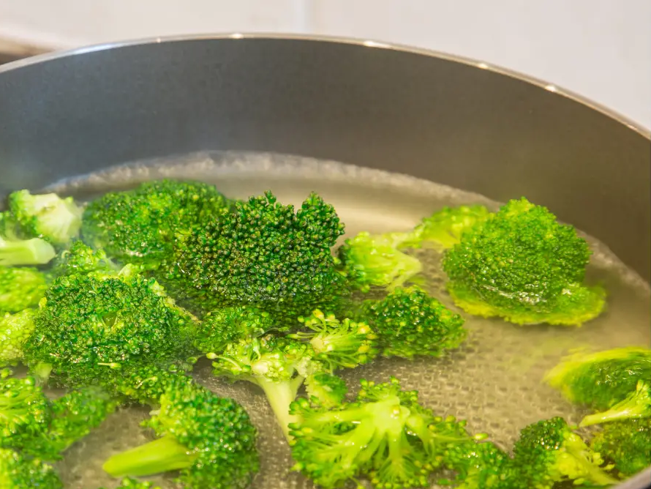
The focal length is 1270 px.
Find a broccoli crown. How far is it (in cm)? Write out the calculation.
Location: (262, 260)
Edges: (166, 267), (330, 253)
Span in the image = sqrt((330 - 166)**2 + (267 - 253)**2) = 165 px
True span ~ 5.3 cm
Distance from the camera = focal length * true span / span in the image = 1270 * 5.3 / 165 = 40.8 cm
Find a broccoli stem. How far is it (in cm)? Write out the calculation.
Location: (150, 458)
Edges: (104, 467), (194, 454)
Span in the image = sqrt((194 - 104)**2 + (467 - 454)**2) = 91 px
True span ~ 2.6 cm
Distance from the camera = focal length * true span / span in the image = 1270 * 2.6 / 91 = 36.3 cm
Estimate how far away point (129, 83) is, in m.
0.470
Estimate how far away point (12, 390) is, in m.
0.375
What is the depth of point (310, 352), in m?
0.389
